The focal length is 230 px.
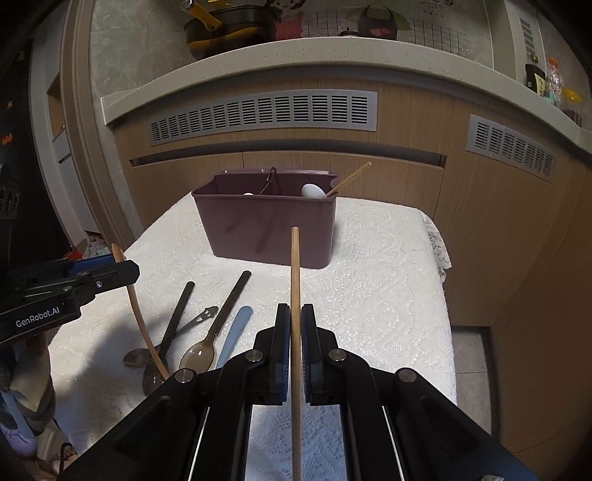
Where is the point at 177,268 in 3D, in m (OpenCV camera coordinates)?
(-0.181, 0.026, 0.320)

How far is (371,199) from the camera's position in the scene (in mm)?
465

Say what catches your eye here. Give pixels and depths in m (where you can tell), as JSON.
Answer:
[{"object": "floor", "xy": [470, 355], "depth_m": 0.609}, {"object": "wooden chopstick", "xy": [295, 281], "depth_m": 0.143}, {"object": "maroon utensil holder", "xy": [266, 226], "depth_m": 0.277}, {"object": "pale blue spoon", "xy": [233, 337], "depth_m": 0.222}, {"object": "white lace cloth", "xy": [377, 289]}]

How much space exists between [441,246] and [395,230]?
0.156 m

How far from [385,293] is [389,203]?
25.2 cm

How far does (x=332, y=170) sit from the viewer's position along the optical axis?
0.451 meters

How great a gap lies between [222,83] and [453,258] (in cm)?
68.9

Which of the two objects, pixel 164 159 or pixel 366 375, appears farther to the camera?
pixel 164 159

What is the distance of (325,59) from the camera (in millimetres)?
292

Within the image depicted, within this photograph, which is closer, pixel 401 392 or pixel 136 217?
pixel 401 392

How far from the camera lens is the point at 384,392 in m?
0.060

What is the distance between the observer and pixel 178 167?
546 mm

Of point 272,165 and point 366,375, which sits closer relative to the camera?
point 366,375

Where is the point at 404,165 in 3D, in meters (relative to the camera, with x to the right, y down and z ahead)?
(0.220, -0.172, 0.395)

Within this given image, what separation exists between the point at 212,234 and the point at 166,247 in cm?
12.8

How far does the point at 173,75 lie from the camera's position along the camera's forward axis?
35.3 cm

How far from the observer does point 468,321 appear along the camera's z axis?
603mm

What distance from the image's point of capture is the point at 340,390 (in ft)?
0.208
